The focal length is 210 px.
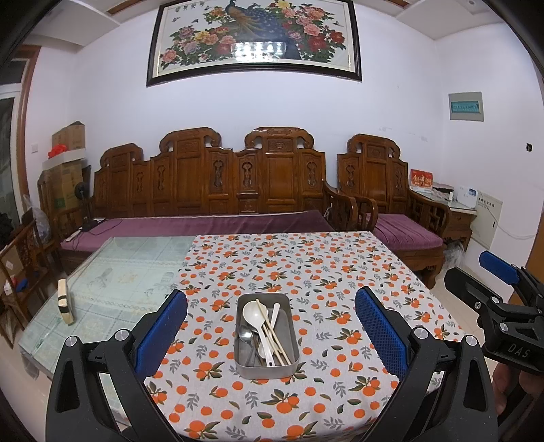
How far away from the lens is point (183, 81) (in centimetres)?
126.2

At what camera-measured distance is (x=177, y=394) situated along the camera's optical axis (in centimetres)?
27.7

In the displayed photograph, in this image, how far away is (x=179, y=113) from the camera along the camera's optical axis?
4.499ft

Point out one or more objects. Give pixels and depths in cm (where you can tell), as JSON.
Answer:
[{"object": "rectangular metal tin", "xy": [292, 357]}, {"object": "glass-topped table", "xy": [129, 272]}, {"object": "small tan block", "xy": [65, 301]}, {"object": "orange-print tablecloth", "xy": [306, 272], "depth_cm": 67.3}, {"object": "white plastic spoon", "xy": [252, 313], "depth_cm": 45.4}, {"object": "armchair", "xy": [401, 235], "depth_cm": 112.5}]

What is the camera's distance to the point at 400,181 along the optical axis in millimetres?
1550

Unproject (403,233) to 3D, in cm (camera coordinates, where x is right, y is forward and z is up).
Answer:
(84.2, 115.0, -1.1)

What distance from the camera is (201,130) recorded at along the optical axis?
4.646ft

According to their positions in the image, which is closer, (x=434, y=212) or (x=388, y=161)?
(x=434, y=212)

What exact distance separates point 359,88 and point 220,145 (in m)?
1.260

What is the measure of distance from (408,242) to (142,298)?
4.396ft

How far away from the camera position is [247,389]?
0.308m

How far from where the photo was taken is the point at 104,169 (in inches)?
55.96

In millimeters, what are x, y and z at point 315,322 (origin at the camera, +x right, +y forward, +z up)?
(109, 476, -225)

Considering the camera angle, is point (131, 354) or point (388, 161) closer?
point (131, 354)

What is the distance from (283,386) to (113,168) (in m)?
2.021

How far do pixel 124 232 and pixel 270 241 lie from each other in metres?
1.093

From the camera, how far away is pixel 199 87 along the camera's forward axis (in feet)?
4.268

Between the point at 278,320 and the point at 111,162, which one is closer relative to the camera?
the point at 278,320
